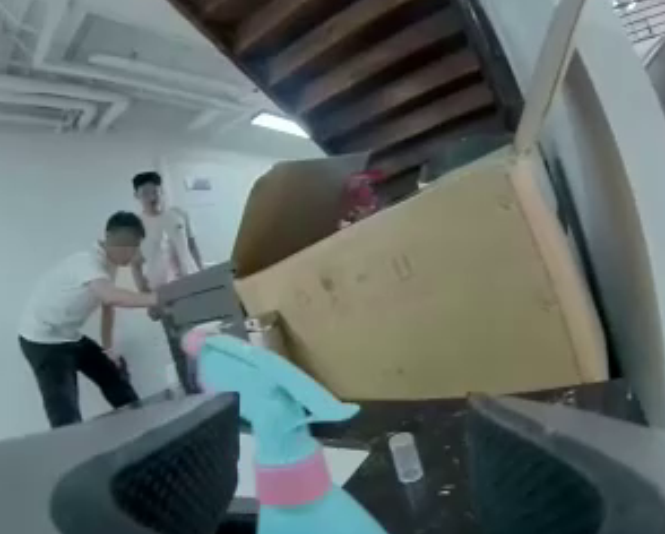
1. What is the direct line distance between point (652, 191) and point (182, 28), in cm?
Close to 222.5 centimetres.
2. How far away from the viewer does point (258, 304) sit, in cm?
I'd say 59.3 centimetres.
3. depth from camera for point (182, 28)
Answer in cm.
The depth is 161.4 centimetres.
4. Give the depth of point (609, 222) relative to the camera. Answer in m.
The camera is 0.636 metres from point (609, 222).
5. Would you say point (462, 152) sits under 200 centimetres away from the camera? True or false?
True
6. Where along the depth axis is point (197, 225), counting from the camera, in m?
2.829 metres, roughly.
